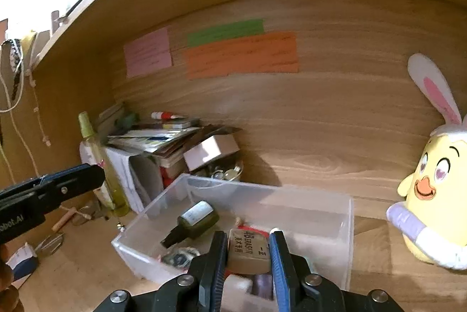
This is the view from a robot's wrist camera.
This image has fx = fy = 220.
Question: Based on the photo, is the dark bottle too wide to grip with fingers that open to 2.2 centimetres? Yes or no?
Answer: yes

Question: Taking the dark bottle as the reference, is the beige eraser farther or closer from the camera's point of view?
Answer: closer

